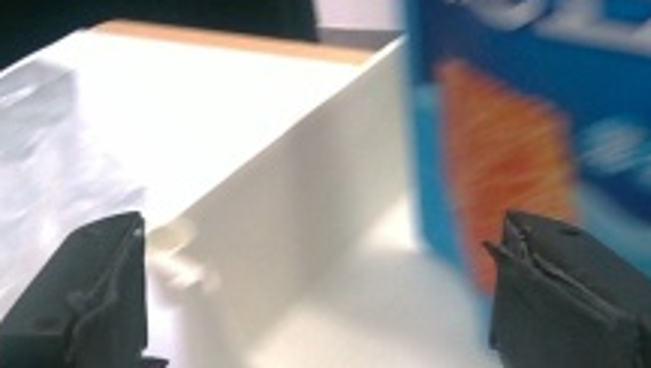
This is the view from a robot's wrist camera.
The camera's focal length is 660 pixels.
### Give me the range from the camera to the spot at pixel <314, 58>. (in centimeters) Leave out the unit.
52.5

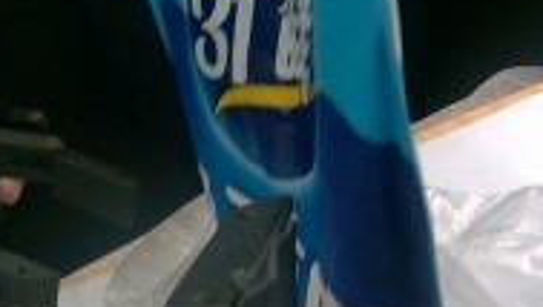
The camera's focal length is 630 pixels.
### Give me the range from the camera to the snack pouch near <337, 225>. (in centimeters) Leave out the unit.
13.0

